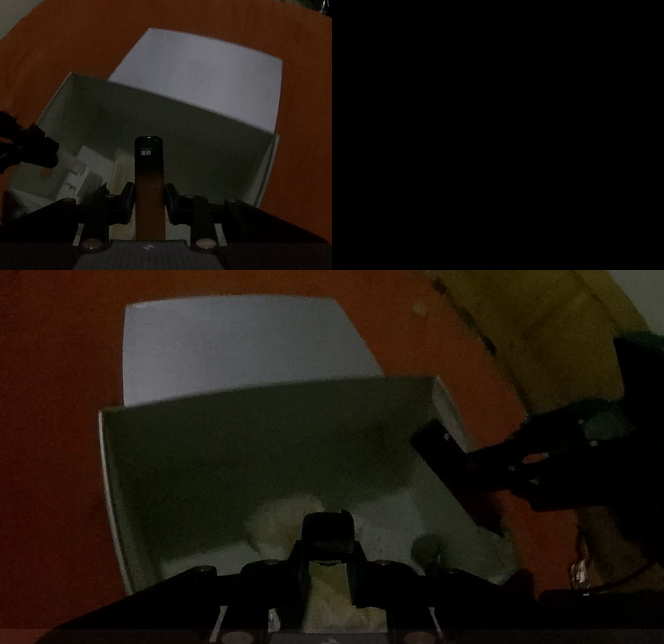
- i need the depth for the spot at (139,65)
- The spot at (139,65) has a depth from the camera of 16.9 in.
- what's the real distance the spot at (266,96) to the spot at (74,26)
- Taking depth into account, the spot at (266,96) and the spot at (74,26) are 30.3 in apart.
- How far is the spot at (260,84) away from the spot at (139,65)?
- The spot at (260,84) and the spot at (139,65) sit about 10.7 in from each other.
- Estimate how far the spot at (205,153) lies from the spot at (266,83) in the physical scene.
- The spot at (266,83) and the spot at (205,153) sit about 7.7 in from each other.
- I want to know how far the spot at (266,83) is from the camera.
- The spot at (266,83) sits 14.0 in from the camera.
